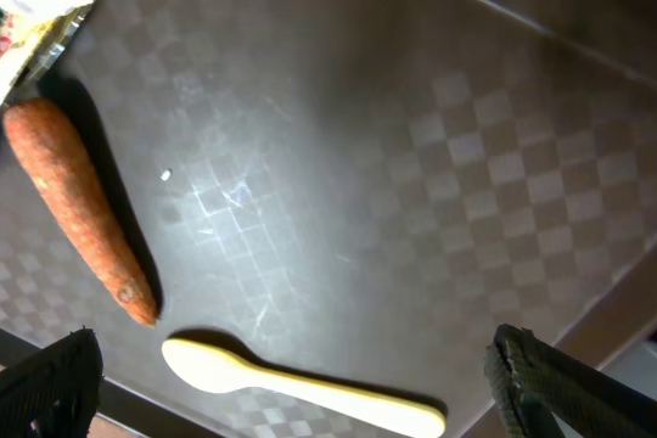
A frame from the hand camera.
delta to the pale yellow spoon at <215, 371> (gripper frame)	left by 4.1 cm, then down by 10.1 cm, then forward by 9.4 cm
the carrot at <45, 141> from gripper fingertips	14.0 cm
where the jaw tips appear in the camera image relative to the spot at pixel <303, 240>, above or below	below
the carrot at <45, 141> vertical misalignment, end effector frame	up by 3.2 cm
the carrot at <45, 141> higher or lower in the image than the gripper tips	higher
